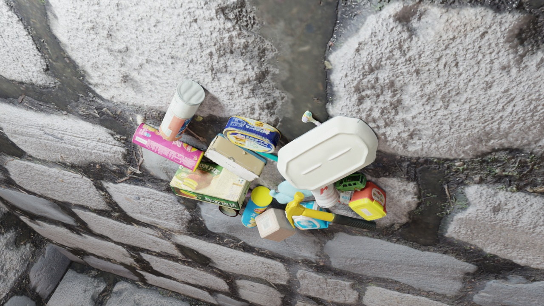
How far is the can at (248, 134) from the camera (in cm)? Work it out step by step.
Opposite edges: (226, 125), (277, 143)
True span ≈ 14.6 cm
Span in the image = √((277 - 226)² + (143 - 125)²) = 54 px
Focal length ≈ 390 px
Distance = focal length × true span / span in the image = 390 × 14.6 / 54 = 105.4 cm
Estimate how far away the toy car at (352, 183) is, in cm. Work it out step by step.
Opposite edges: (337, 189), (366, 177)
True span ≈ 8.7 cm
Span in the image = √((366 - 337)² + (189 - 177)²) = 31 px
Distance = focal length × true span / span in the image = 390 × 8.7 / 31 = 109.5 cm
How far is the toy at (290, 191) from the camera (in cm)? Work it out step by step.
Opposite edges: (269, 192), (312, 195)
True span ≈ 13.2 cm
Span in the image = √((312 - 269)² + (195 - 192)²) = 43 px
Distance = focal length × true span / span in the image = 390 × 13.2 / 43 = 119.7 cm
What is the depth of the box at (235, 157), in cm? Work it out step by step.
Opposite edges: (210, 143), (261, 173)
True span ≈ 17.3 cm
Span in the image = √((261 - 210)² + (173 - 143)²) = 59 px
Distance = focal length × true span / span in the image = 390 × 17.3 / 59 = 114.4 cm
